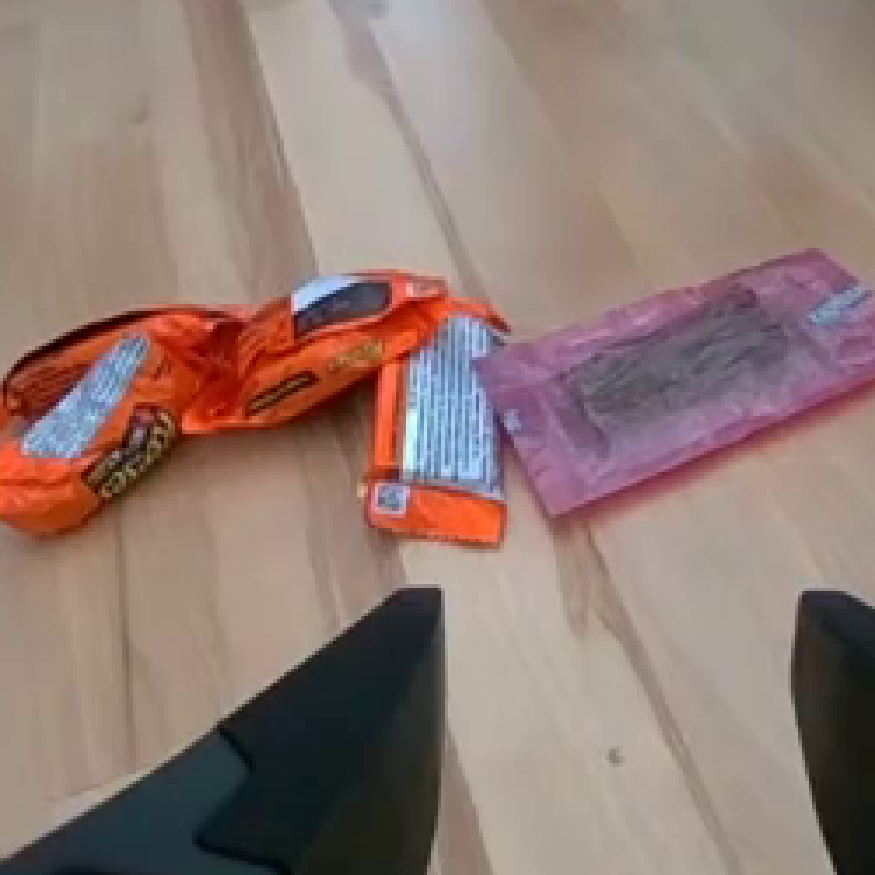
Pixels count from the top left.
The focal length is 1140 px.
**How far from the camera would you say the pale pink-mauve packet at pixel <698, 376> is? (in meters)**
About 0.312 m

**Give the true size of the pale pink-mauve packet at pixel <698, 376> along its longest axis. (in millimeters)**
About 113 mm

